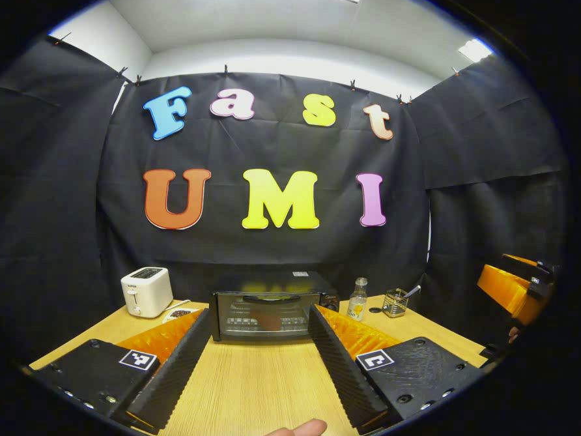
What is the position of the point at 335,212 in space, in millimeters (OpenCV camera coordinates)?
(205, -31, 939)

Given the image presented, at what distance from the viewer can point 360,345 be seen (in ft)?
0.281

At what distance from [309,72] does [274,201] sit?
1003mm

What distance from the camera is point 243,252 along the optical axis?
2.749 ft

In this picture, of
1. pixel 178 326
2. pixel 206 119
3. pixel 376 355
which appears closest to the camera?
pixel 376 355

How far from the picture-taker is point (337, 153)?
3.212 ft

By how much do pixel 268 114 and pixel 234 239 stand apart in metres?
0.718

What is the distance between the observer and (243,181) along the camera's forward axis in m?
0.878

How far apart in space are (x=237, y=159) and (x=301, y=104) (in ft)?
1.675

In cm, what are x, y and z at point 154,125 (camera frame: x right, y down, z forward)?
(-66.7, -54.3, 78.6)

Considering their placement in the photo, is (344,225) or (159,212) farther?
(344,225)

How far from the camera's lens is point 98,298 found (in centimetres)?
55.9

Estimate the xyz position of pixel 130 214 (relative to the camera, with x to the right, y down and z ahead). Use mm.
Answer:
(-696, -20, 718)

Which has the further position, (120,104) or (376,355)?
(120,104)

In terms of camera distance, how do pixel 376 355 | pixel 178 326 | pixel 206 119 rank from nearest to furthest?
1. pixel 376 355
2. pixel 178 326
3. pixel 206 119

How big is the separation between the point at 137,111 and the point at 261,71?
2.482ft

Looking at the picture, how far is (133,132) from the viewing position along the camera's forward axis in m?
0.729

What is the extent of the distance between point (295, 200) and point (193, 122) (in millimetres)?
663

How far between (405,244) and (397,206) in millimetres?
229

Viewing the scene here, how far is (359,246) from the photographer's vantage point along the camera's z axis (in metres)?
0.946

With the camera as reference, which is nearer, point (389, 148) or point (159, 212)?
point (159, 212)

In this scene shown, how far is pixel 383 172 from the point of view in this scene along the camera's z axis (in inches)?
38.48

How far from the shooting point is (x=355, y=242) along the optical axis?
943mm
